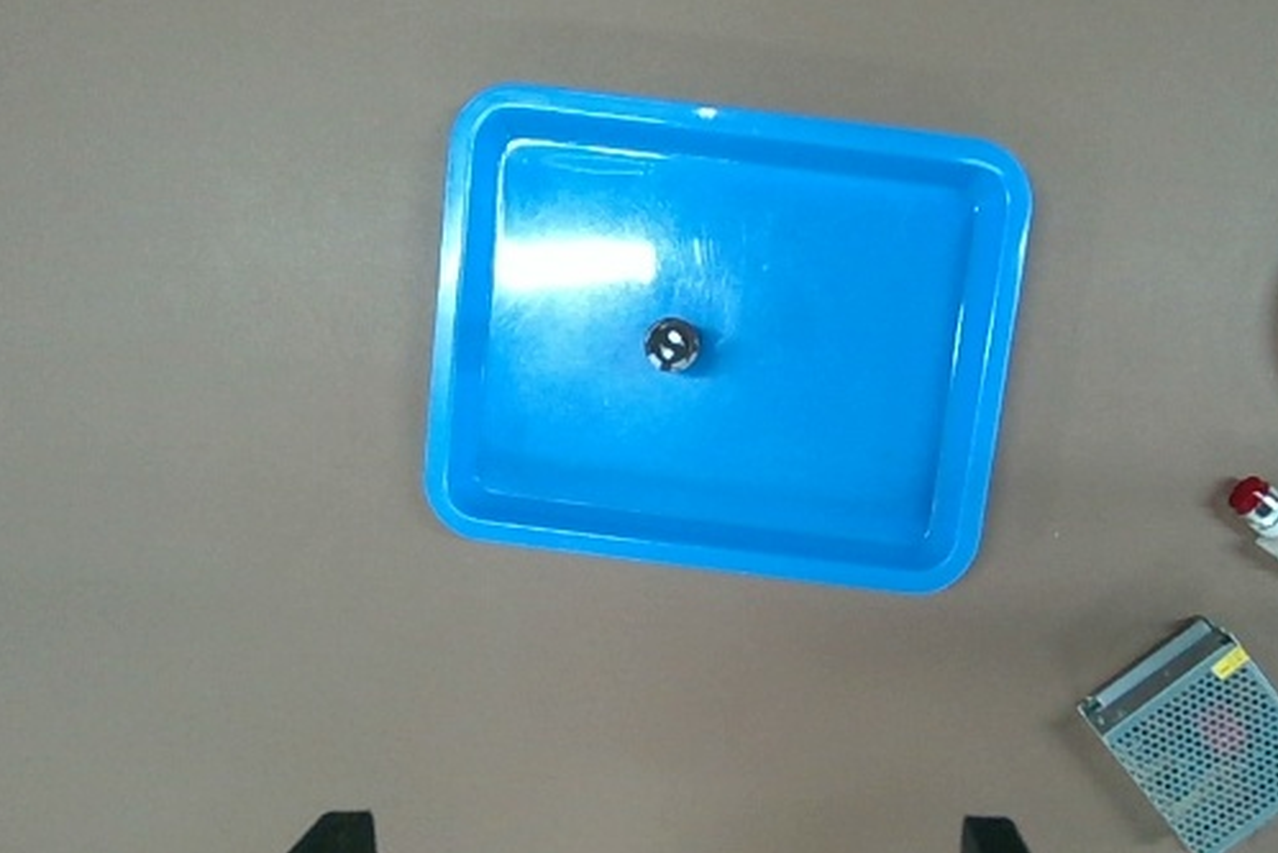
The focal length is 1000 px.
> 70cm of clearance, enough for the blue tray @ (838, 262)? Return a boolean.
true
